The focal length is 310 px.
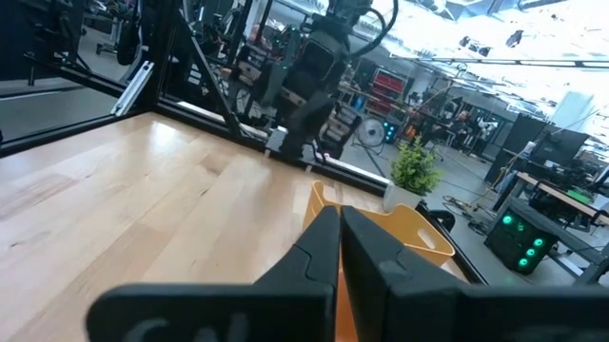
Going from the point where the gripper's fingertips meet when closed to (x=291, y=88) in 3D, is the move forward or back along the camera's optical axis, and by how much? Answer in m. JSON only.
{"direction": "forward", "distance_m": 0.304}

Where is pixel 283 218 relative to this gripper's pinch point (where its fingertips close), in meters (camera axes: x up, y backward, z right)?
(-0.059, -0.407, -0.046)

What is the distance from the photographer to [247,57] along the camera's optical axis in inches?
16.57

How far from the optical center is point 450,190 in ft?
13.149

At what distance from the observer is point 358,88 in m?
4.605

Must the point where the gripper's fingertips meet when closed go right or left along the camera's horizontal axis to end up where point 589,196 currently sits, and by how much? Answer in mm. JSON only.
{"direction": "right", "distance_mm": 2238}

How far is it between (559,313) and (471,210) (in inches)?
168.95

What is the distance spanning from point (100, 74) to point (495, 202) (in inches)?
168.97

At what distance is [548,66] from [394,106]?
2.088 meters

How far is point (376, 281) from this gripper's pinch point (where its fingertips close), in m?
0.045

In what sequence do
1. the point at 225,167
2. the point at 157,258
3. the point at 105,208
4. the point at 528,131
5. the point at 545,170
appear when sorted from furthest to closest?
the point at 528,131 → the point at 545,170 → the point at 225,167 → the point at 105,208 → the point at 157,258

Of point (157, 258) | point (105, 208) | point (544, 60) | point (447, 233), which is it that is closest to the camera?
point (157, 258)

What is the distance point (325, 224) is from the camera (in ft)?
0.290

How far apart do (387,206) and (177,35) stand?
0.642 meters

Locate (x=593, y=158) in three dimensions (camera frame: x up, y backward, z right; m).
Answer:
(0.143, -3.192, 3.015)

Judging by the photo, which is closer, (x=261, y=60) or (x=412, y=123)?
(x=261, y=60)

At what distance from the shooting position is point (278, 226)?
1.591ft

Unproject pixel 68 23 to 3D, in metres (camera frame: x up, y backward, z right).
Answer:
(0.367, -0.754, -0.583)

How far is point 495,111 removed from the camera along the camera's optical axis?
4389mm

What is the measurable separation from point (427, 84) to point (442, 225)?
4.242 metres

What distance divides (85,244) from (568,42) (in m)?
5.548

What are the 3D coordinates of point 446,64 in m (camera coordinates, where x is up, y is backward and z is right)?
(1.594, -4.539, 2.104)

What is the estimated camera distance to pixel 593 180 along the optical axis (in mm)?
2829

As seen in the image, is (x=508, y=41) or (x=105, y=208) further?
(x=508, y=41)

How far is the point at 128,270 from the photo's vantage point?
30.1 centimetres

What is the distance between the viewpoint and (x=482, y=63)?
4.438 m

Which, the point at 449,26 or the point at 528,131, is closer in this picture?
the point at 528,131
